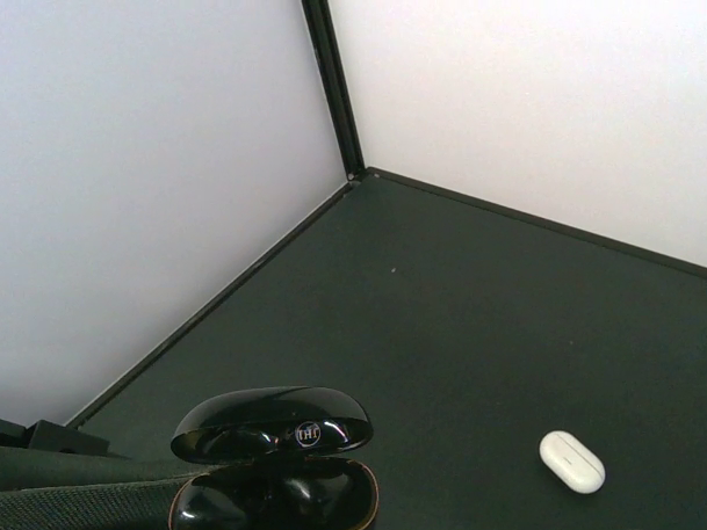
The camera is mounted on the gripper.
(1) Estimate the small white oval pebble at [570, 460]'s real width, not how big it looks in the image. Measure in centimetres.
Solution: About 3.9 cm.
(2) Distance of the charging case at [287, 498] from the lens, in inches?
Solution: About 5.2 in.
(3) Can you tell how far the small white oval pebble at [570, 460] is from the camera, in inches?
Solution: About 19.1 in.
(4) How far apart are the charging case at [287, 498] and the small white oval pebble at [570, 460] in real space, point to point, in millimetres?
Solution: About 418 mm.
